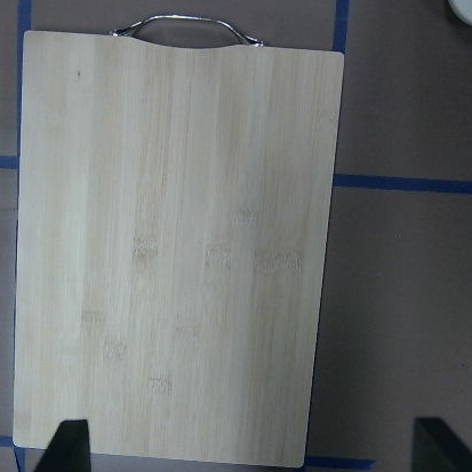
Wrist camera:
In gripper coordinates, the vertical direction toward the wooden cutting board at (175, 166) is up.
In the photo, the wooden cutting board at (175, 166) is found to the left of the gripper.
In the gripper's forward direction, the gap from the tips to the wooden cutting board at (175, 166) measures 26 centimeters.
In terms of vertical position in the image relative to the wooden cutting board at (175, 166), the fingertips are further down.
